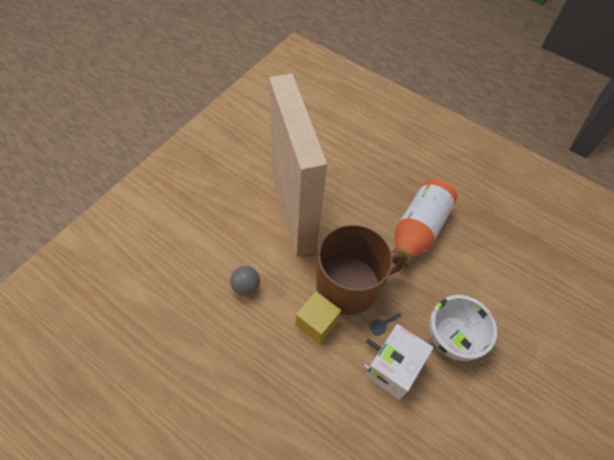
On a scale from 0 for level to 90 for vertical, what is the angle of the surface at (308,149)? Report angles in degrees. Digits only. 0
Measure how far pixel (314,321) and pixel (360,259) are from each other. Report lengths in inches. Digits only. 5
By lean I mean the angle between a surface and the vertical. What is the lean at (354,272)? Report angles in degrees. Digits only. 90
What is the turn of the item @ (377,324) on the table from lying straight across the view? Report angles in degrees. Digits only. 29
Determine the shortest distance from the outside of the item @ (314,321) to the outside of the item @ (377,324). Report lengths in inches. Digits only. 2
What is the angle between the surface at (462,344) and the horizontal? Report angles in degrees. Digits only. 0
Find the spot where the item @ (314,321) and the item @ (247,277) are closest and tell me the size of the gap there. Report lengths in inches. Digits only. 3
